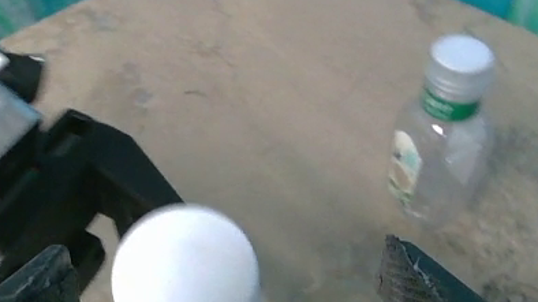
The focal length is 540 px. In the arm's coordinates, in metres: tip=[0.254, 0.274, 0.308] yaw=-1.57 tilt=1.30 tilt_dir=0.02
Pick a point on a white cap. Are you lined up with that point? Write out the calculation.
White cap: pixel (185, 275)
Where the gripper would land if it went straight down: below the picture
Offset right in the picture ≈ -0.014 m
Offset up in the picture ≈ 0.020 m
Picture right, in the arm's axes = (cos(yaw), sin(yaw)) = (cos(-1.57), sin(-1.57)) = (0.001, -1.000)
Picture up, in the arm's axes = (-sin(yaw), cos(yaw)) = (1.000, 0.001)
Move = offset right * picture right + offset up * picture up = -0.014 * (0.001, -1.000) + 0.020 * (1.000, 0.001) = (0.020, 0.014) m
Target = tip + move = (0.254, 0.274) + (0.020, 0.014) = (0.274, 0.288) m
Length of the move = sqrt(0.020^2 + 0.014^2) = 0.024 m
Lined up (within 0.02 m)? 0.024 >= 0.02, so no
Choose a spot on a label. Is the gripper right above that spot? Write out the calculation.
Label: pixel (406, 160)
Where the gripper would land if it went straight down: below the picture
Offset right in the picture ≈ 0.116 m
Offset up in the picture ≈ 0.212 m
Picture right, in the arm's axes = (cos(yaw), sin(yaw)) = (cos(-1.57), sin(-1.57)) = (0.001, -1.000)
Picture up, in the arm's axes = (-sin(yaw), cos(yaw)) = (1.000, 0.001)
Move = offset right * picture right + offset up * picture up = 0.116 * (0.001, -1.000) + 0.212 * (1.000, 0.001) = (0.212, -0.116) m
Target = tip + move = (0.254, 0.274) + (0.212, -0.116) = (0.466, 0.158) m
Length of the move = sqrt(0.212^2 + (-0.116)^2) = 0.242 m
Lined up (within 0.02 m)? 0.242 >= 0.02, so no
